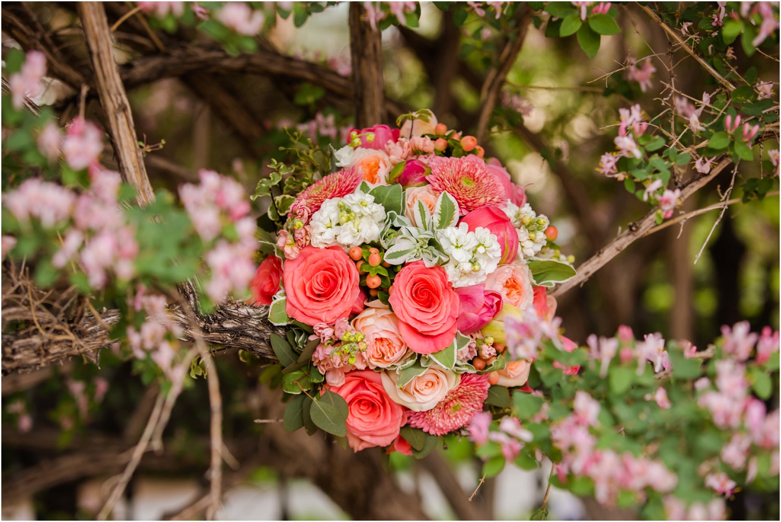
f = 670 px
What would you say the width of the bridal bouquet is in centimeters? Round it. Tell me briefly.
27 cm, roughly.
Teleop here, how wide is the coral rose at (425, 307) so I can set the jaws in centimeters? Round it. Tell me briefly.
5 cm
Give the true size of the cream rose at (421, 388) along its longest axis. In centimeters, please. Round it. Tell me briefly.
It measures roughly 6 cm.
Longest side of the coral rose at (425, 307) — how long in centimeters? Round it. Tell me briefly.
7 cm or so.
